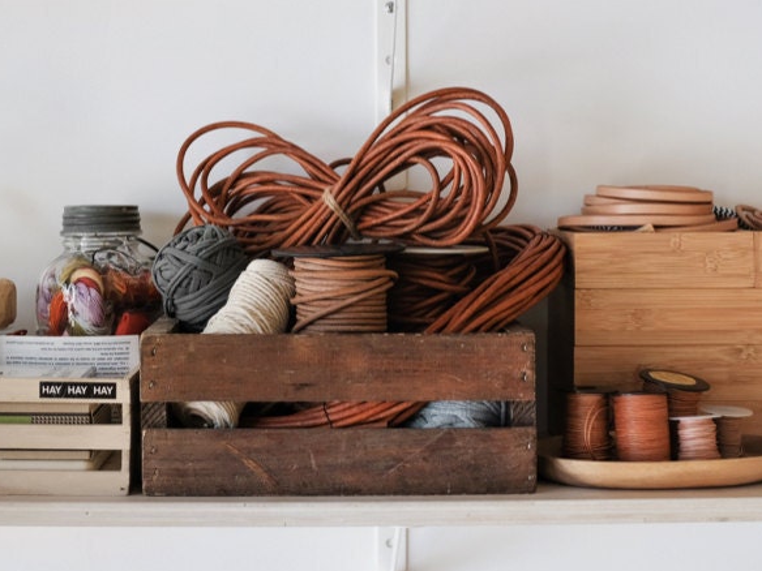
<question>Quick check: how far is the white thread spool at pixel column 244, row 316 from the round wooden tray at pixel column 675, row 469? Tell me briefly.</question>
<answer>Somewhere around 36 centimeters.</answer>
<question>What's the depth to the white thread spool at pixel column 244, row 316? Tell me briefly.</question>
<answer>I'd say 130 centimeters.</answer>
<question>how long the white thread spool at pixel column 244, row 316 in real life
Tell me briefly.</question>
<answer>I make the white thread spool at pixel column 244, row 316 about 14 centimeters.</answer>
